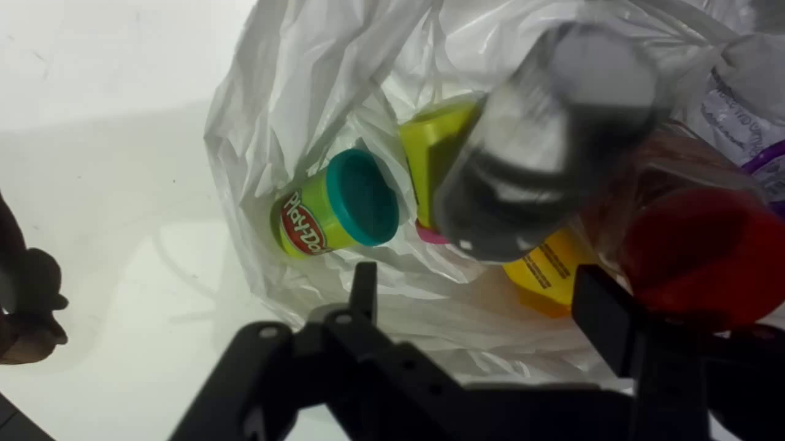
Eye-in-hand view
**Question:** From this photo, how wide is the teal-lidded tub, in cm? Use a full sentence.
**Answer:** A gripper closing on the teal-lidded tub needs an opening of about 4.0 centimeters.

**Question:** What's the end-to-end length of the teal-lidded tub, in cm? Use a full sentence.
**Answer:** Lengthwise, the teal-lidded tub comes in at around 6.4 centimeters.

